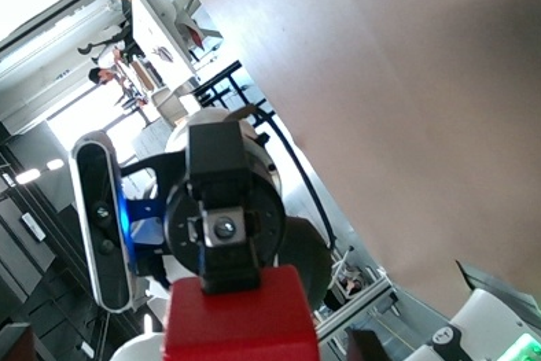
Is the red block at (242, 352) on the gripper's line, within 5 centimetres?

Yes

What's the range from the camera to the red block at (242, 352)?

Approx. 20.8 centimetres

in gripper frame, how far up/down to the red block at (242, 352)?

2.6 centimetres down

